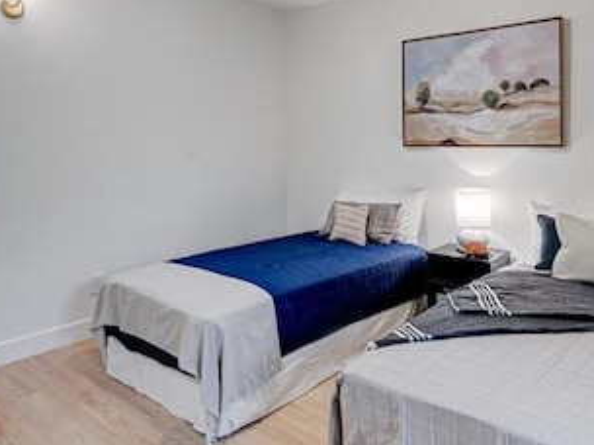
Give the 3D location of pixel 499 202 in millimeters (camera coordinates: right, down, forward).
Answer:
(1317, -161, 3520)

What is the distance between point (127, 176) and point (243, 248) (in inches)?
35.9

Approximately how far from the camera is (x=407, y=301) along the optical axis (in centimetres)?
344

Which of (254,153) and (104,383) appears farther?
(254,153)

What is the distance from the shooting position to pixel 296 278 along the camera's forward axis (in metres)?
2.78

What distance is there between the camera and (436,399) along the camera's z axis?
163 centimetres

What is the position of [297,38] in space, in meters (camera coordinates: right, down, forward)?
(0.00, -1.64, 4.35)

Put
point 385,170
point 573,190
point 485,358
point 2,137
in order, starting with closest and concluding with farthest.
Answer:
point 485,358, point 2,137, point 573,190, point 385,170

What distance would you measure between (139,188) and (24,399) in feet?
4.69

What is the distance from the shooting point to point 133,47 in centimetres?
325

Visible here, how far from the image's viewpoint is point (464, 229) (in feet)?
11.5

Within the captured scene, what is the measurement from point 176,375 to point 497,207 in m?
2.31

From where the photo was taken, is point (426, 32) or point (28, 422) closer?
point (28, 422)

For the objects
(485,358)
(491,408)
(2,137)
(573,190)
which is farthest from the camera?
(573,190)

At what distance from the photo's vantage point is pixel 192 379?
240 centimetres

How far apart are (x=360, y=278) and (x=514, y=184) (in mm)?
1262

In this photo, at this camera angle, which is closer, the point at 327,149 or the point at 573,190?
the point at 573,190

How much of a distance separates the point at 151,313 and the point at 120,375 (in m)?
0.50

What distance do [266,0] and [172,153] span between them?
61.0 inches

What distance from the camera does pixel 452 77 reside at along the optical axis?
352cm

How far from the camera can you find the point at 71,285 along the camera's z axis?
124 inches

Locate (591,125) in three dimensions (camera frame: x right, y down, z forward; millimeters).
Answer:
(1718, -591, 3121)

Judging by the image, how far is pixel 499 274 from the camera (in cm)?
284
